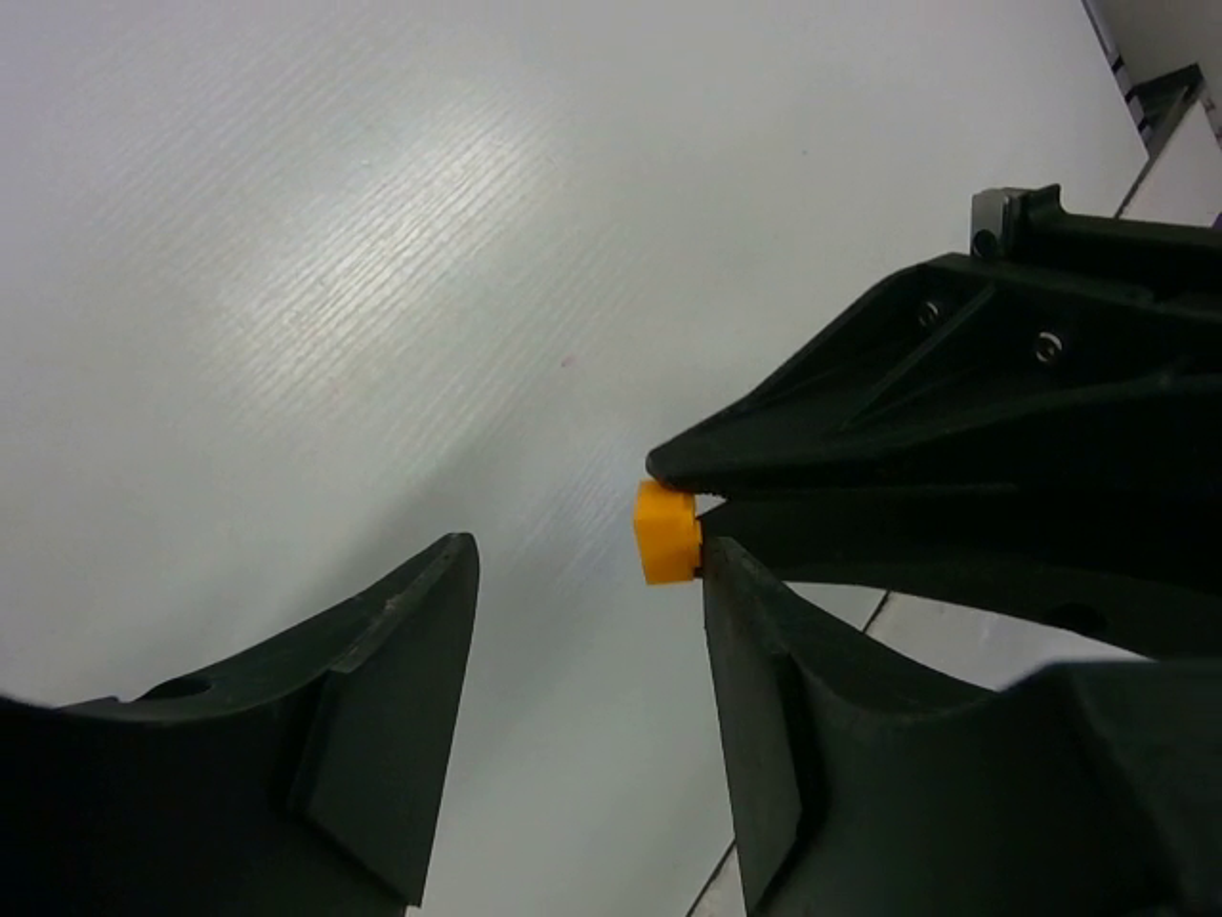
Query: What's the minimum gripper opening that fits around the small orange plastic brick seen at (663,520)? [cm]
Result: roughly 1.2cm
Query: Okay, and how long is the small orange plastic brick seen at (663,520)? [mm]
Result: Maybe 19mm.
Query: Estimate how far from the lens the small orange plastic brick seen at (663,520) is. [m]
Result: I'd estimate 0.145m.
